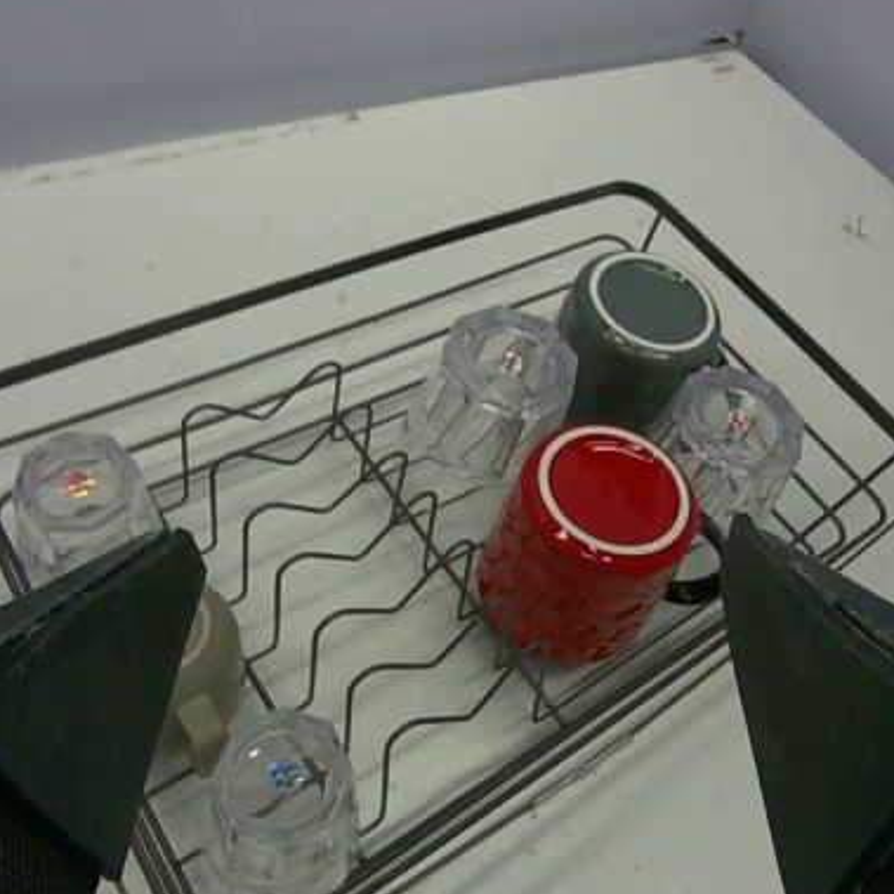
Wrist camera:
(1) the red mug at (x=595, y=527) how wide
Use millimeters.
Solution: Around 112 millimeters
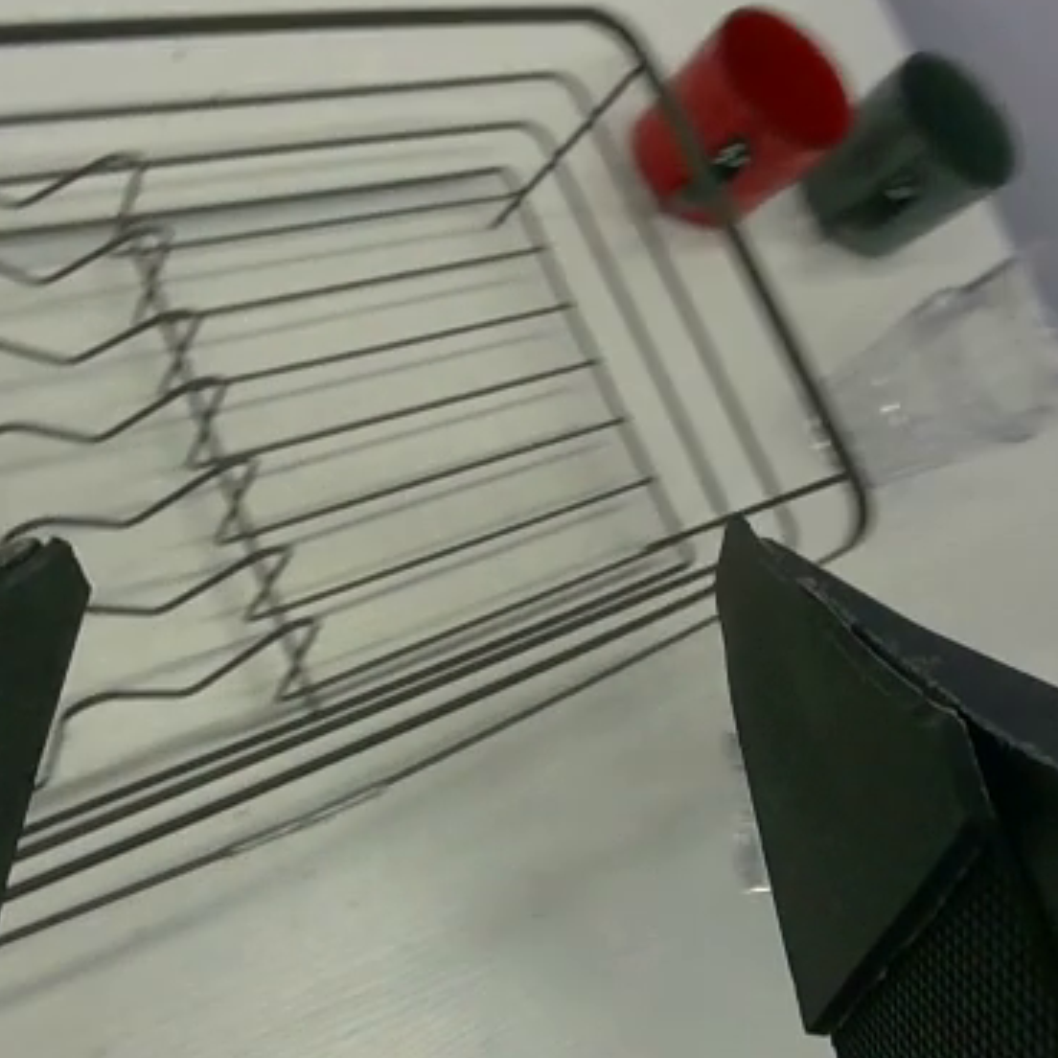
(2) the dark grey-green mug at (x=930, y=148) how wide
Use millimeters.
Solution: Around 81 millimeters
